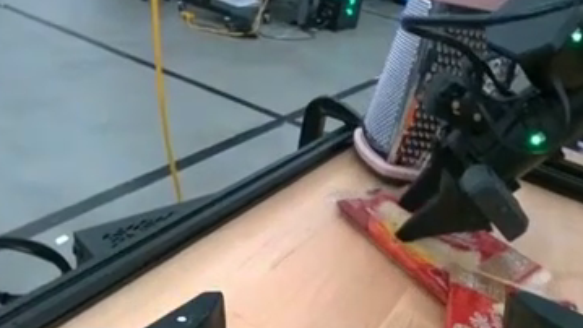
Which of the surface at [278, 116] and the surface at [369, 0] is at the front, depth-wise?
the surface at [278, 116]
How far off is the surface at [369, 0] from the surface at [114, 62]?
approximately 10.9 feet
depth of the surface at [210, 77]
approximately 10.8 feet
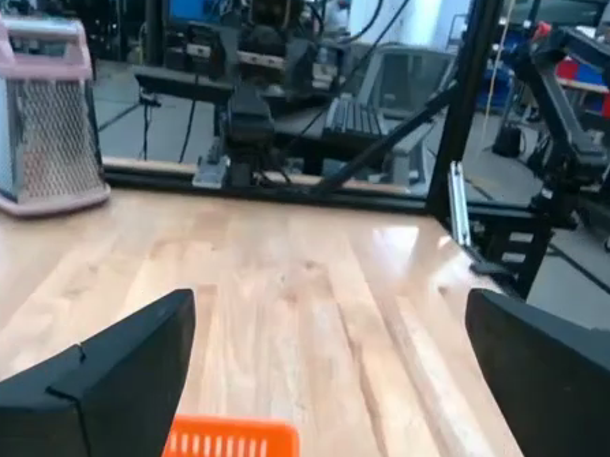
Which of the surface at [289, 107] and the surface at [490, 19] is at the front, depth-wise?
the surface at [490, 19]
How far off is the surface at [216, 158] from the surface at [289, 107]?
approximately 0.9 feet
depth of the surface at [216, 158]
approximately 2.9 feet
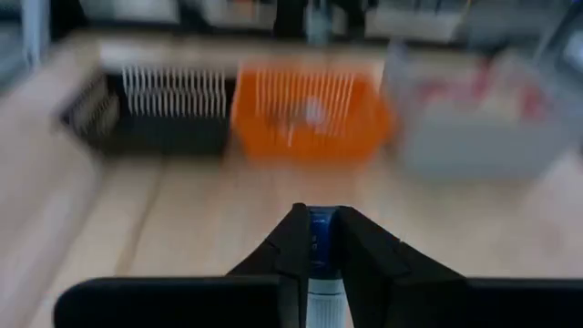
Which of the surface at [65, 39] and the surface at [479, 101] is at the front, depth-wise?
the surface at [479, 101]
How far off is the surface at [226, 246] from the surface at [479, 101]?
approximately 1.0 feet
depth of the surface at [226, 246]
approximately 0.8 feet
